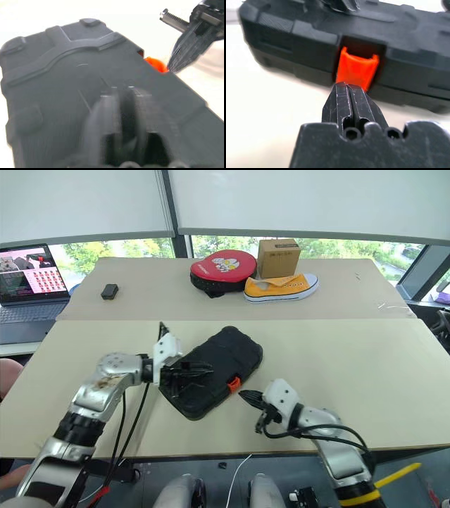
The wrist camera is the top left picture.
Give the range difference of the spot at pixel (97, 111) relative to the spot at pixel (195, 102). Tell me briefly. Around -1.0 inches, I think.
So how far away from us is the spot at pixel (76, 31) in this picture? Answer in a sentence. The depth is 6.3 inches.
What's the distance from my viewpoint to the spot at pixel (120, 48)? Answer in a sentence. It's 5.5 inches away.
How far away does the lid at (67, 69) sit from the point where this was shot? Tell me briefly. About 5.0 inches.
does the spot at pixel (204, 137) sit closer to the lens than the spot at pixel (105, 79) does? Yes
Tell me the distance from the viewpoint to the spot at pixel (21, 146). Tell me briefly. About 3.6 inches.
